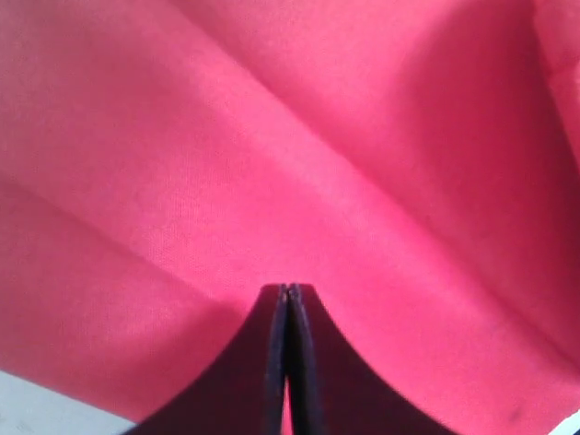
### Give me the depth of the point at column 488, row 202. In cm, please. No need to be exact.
16 cm

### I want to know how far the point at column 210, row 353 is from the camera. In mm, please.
147 mm

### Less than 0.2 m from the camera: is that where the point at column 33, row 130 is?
yes

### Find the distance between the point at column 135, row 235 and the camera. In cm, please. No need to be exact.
12 cm

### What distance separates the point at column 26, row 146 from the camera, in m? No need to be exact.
0.11 m

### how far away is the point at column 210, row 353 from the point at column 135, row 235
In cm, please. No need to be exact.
5 cm

